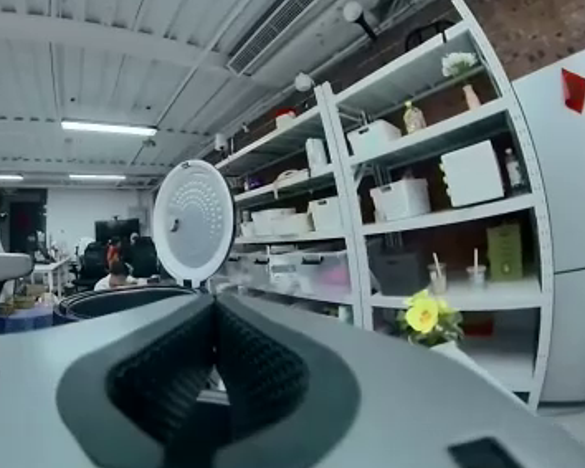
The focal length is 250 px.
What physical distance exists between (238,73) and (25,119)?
9.983 feet

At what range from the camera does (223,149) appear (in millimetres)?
2624

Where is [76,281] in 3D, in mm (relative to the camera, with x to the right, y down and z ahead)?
(-3689, 1084, 3479)

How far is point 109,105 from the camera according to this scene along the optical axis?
7.485ft

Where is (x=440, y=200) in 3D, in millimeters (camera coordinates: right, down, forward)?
(1029, -185, 1724)

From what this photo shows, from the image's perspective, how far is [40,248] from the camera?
3018 mm

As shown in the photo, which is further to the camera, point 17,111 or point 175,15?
point 17,111

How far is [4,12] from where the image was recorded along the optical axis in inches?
21.45

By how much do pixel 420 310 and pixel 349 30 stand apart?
7.018 ft

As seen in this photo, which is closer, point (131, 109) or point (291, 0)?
point (291, 0)

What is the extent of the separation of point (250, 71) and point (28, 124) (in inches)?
126.56

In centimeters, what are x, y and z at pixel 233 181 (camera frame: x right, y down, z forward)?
(-71.1, -64.4, 301.5)

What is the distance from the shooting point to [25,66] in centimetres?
113.1

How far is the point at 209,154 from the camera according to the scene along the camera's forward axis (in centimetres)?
386.4

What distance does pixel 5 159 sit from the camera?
2578mm

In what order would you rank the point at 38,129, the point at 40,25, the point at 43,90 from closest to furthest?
the point at 40,25 < the point at 43,90 < the point at 38,129

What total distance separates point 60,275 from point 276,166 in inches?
172.38

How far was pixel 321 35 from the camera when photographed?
1672 mm

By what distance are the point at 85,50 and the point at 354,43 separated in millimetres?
2443

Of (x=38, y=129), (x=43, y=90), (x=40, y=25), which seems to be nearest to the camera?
(x=40, y=25)

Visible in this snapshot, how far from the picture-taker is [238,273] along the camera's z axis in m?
2.297

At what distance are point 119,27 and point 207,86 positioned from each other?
1324mm

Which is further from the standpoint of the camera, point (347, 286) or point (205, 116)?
point (205, 116)
